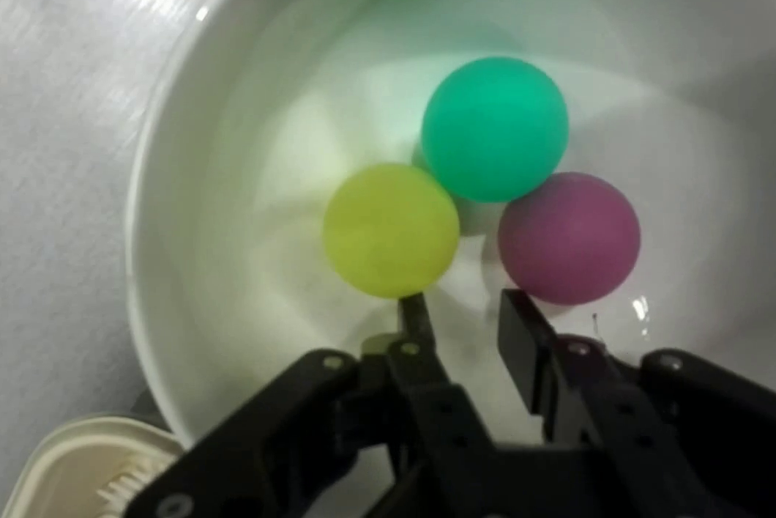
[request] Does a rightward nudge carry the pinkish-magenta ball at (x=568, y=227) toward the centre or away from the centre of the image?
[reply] away from the centre
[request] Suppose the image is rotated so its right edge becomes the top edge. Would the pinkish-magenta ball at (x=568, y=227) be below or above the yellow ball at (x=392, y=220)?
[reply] above
